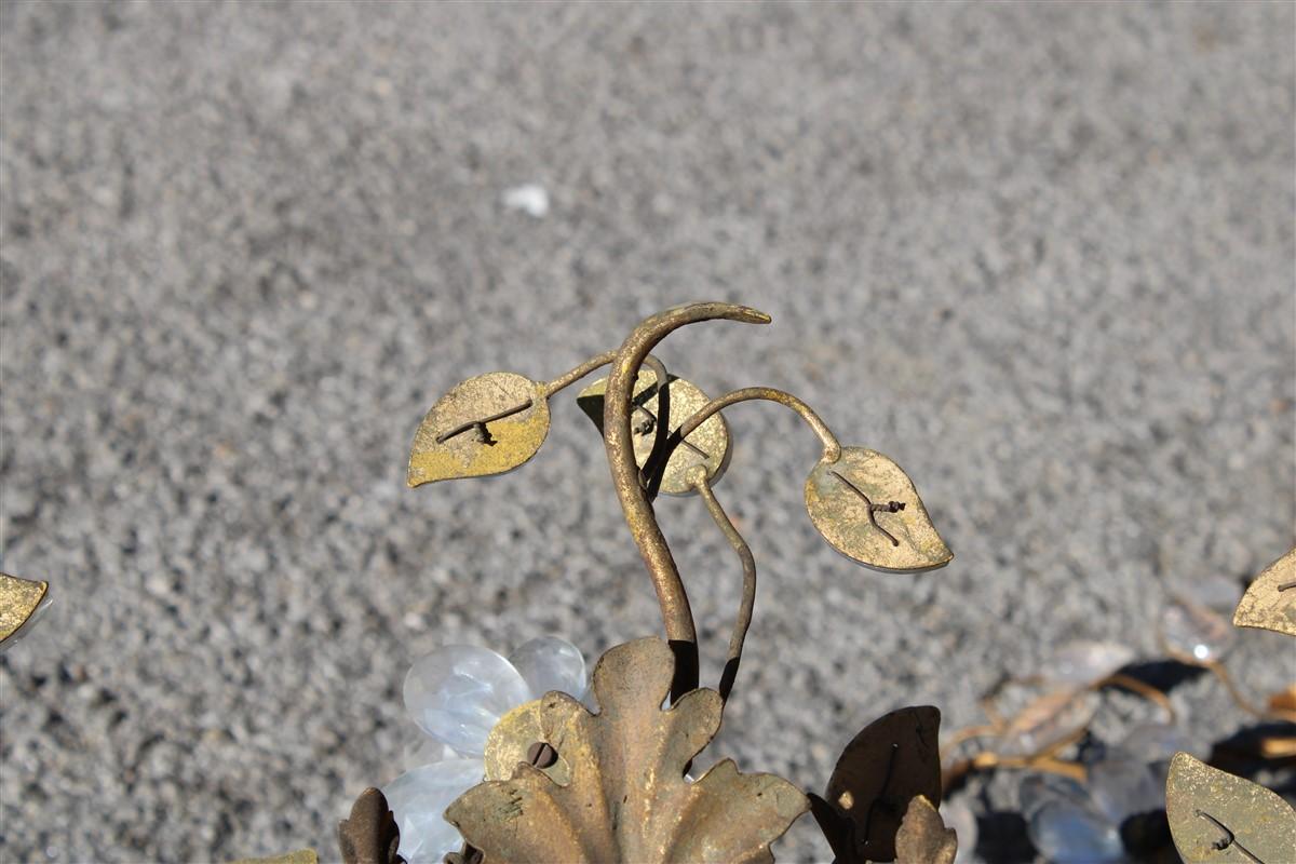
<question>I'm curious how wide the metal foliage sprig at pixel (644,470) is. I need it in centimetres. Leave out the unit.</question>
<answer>12.7</answer>
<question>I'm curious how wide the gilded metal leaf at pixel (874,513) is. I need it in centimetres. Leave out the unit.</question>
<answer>2.4</answer>
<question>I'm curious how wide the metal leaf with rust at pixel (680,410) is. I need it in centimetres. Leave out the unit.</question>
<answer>2.5</answer>
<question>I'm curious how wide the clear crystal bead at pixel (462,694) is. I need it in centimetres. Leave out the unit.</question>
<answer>2.9</answer>
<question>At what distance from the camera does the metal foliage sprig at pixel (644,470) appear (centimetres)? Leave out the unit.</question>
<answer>50.2</answer>
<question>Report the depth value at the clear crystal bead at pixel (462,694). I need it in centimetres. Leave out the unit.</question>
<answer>53.6</answer>
